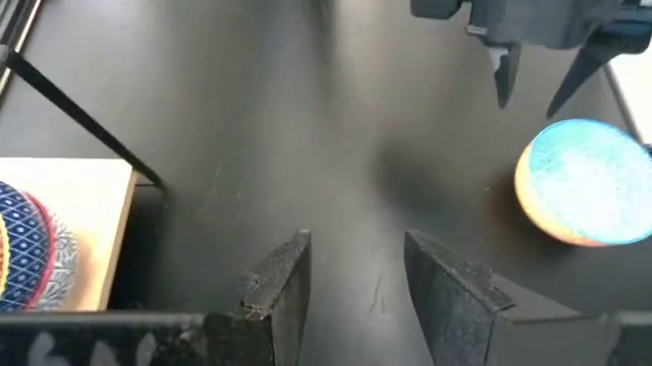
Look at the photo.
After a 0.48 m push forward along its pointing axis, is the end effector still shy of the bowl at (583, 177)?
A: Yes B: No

B

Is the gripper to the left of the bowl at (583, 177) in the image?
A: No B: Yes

B

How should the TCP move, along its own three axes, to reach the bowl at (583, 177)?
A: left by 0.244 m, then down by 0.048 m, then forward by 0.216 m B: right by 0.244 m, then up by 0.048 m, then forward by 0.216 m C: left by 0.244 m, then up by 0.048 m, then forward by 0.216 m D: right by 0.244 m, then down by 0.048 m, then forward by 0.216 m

D

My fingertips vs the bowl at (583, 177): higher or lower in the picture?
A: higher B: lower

B

